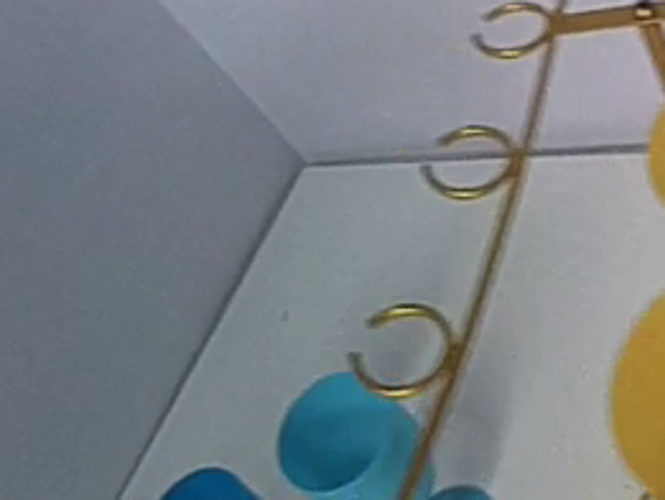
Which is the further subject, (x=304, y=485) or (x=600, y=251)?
(x=600, y=251)

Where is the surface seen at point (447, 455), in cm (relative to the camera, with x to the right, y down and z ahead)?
(9.0, 15.5, 65.7)

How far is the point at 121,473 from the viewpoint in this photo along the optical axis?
0.840 m

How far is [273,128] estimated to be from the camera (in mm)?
990

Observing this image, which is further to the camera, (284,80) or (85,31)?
(284,80)

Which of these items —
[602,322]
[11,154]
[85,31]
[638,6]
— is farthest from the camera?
[85,31]

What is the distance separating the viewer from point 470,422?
0.663 metres

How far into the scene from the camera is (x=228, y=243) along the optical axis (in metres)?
0.940

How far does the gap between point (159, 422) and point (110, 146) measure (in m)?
0.285

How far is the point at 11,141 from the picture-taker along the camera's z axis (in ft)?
2.454

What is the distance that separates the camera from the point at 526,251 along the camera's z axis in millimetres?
740

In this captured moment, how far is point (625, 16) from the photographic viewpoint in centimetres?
32.3

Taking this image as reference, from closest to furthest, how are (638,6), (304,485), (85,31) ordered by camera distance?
1. (638,6)
2. (304,485)
3. (85,31)

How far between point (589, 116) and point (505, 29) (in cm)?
11.2

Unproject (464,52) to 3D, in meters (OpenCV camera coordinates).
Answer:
(0.119, -0.173, 0.759)

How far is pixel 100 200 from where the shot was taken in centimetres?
82.1

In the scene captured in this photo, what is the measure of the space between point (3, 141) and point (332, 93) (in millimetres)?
337

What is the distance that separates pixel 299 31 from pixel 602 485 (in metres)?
0.498

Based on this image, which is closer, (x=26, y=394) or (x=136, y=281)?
(x=26, y=394)

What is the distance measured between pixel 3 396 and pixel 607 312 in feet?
1.716

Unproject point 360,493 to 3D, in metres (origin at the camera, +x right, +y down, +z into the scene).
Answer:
(0.018, 0.137, 0.486)

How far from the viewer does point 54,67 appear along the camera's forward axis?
2.561ft

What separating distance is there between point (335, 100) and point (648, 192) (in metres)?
0.346
